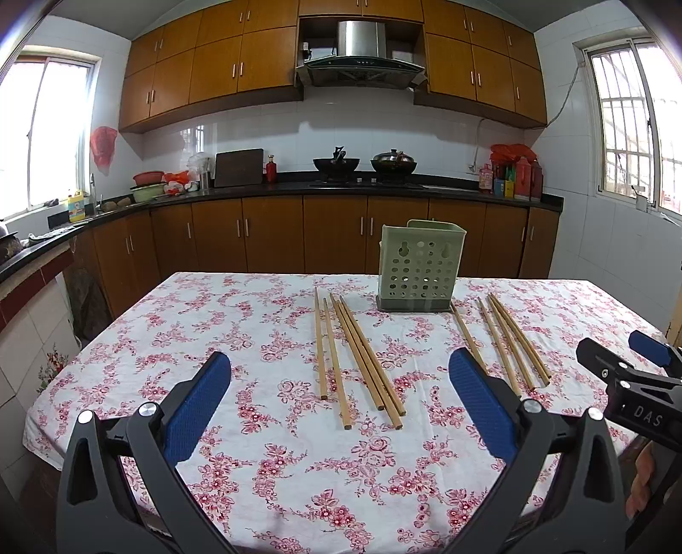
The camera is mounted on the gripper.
Which sits further from the lens, the surface at <193, 281> or the surface at <386, 478>?
The surface at <193, 281>

Roughly how far is the surface at <328, 453> from the surface at <124, 285> in the actual scene? Roughly is fine. Don't use digits.
One hundred seventy-four centimetres

Distance of the surface at <494, 421> relative to the surface at <497, 155>? Roughly is fine. Don't use digits.
Two hundred forty centimetres

